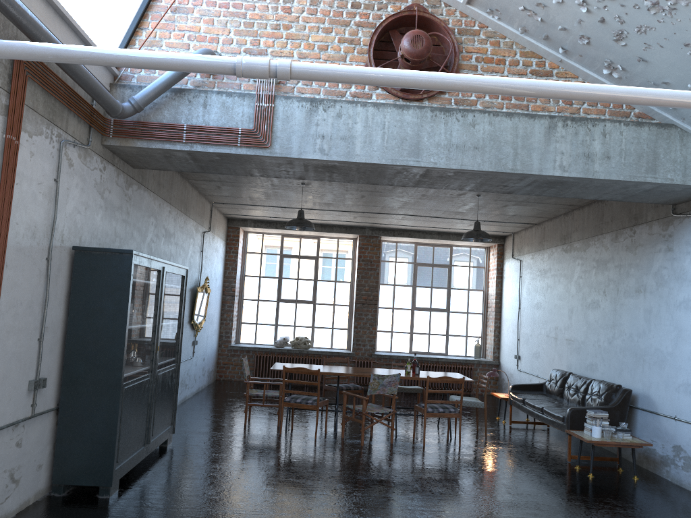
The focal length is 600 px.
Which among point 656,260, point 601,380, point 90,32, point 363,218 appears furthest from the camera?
point 363,218

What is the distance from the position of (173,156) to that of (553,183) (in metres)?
4.29

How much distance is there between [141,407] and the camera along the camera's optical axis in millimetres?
6317

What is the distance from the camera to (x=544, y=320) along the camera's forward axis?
38.7ft

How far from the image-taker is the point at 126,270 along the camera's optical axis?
566cm

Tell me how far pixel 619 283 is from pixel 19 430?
7918 mm

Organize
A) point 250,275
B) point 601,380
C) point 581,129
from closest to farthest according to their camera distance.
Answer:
point 581,129 → point 601,380 → point 250,275

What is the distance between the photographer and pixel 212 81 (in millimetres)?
6485

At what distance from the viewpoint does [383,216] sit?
1290 centimetres

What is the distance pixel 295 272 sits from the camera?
15.4 m

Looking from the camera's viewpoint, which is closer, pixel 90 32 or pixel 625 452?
pixel 90 32

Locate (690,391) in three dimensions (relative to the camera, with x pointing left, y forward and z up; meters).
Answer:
(-4.07, 7.05, -1.56)

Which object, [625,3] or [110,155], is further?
[110,155]

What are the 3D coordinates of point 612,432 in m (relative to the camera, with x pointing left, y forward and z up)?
(-3.39, 7.61, -2.21)

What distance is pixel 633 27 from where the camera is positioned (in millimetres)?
5523

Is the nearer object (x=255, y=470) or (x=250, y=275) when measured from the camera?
(x=255, y=470)

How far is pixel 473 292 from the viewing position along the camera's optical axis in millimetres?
15509

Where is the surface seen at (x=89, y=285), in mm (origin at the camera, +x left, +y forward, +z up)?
(2409, 5630, -251)

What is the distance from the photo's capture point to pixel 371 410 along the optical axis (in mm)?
8475

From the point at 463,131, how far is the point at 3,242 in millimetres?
4484

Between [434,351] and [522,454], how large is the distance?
7039 millimetres

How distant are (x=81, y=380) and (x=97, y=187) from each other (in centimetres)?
201

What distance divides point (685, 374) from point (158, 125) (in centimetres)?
671
